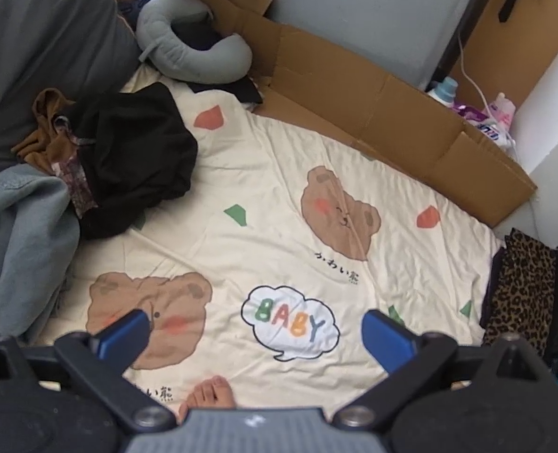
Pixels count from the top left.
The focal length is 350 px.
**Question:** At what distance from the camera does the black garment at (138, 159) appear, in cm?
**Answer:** 57.1 centimeters

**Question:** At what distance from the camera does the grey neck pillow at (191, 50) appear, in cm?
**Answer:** 71.0 centimeters

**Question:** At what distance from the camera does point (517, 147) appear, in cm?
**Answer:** 75.6 centimeters

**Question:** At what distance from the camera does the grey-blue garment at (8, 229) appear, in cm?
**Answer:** 42.5 centimeters

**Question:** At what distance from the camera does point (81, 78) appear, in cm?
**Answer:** 58.3 centimeters

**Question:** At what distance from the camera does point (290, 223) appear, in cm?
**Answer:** 68.8 centimeters

